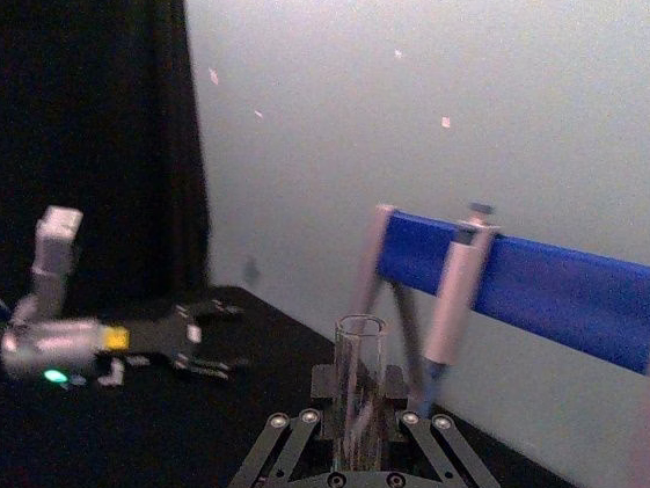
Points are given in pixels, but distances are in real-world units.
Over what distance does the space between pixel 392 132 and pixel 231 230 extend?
52.9 cm

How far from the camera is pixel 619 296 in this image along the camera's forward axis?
0.985ft

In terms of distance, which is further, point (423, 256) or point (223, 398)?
point (223, 398)

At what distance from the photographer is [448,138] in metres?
0.526

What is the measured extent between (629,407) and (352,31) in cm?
54.8

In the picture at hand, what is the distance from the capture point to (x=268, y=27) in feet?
2.557

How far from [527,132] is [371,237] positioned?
189 millimetres

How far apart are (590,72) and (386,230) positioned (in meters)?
0.235

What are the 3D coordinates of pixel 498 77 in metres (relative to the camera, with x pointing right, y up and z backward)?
(0.180, 0.173, -0.464)

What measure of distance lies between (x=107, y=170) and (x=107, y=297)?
285 millimetres

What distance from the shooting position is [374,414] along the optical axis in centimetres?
14.2

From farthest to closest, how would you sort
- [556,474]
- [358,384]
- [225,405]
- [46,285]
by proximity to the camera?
[225,405], [556,474], [46,285], [358,384]

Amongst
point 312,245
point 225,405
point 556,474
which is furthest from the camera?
point 312,245

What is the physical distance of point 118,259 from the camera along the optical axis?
3.417ft

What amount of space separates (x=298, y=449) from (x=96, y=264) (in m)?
1.023

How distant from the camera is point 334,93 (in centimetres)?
67.5

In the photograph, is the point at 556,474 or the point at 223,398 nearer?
the point at 556,474

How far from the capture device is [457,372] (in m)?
0.569

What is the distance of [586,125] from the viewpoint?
0.404 m

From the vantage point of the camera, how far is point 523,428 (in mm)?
506

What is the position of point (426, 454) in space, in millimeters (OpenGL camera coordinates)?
(27, -56, -122)

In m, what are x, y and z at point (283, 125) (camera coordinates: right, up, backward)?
(-0.072, 0.206, -0.791)

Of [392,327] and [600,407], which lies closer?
[600,407]
